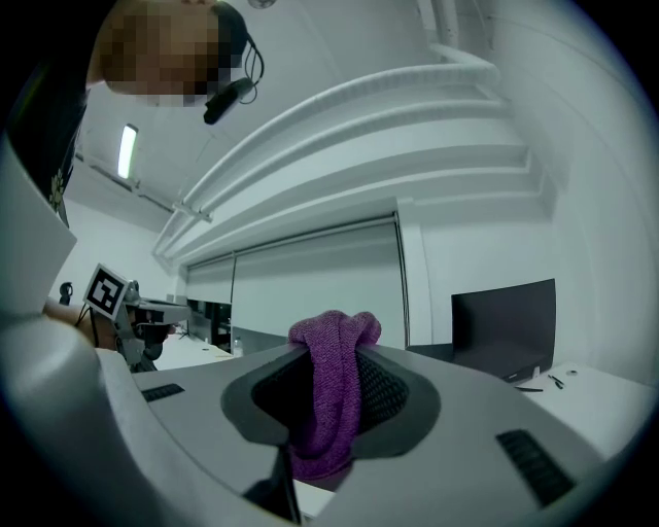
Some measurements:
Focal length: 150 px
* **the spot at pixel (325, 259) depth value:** 1.173 metres.
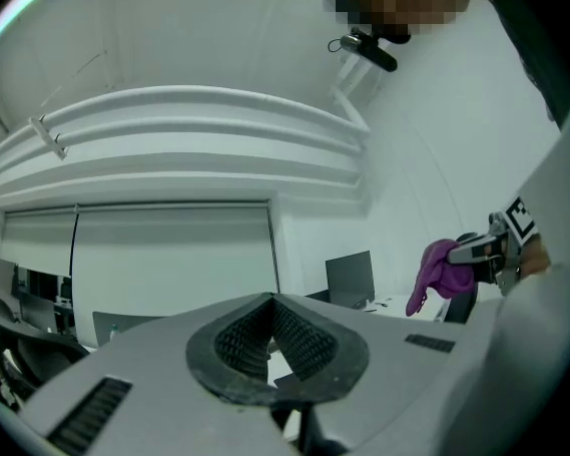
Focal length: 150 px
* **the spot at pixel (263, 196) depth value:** 1.249 metres.
